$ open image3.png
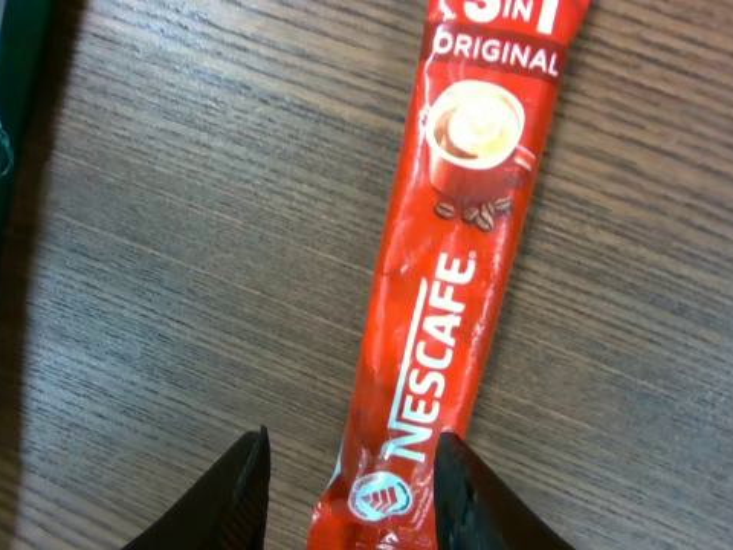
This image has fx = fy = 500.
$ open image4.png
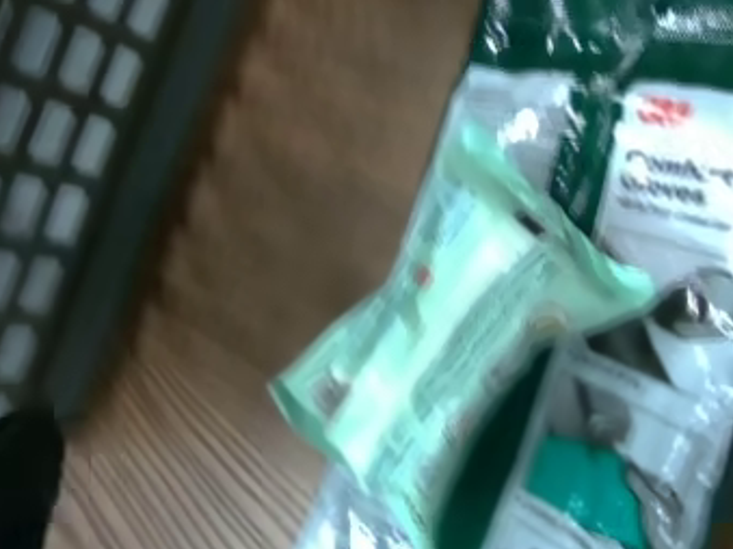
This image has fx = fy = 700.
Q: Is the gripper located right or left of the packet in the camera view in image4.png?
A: Left
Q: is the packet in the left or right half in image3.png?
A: Right
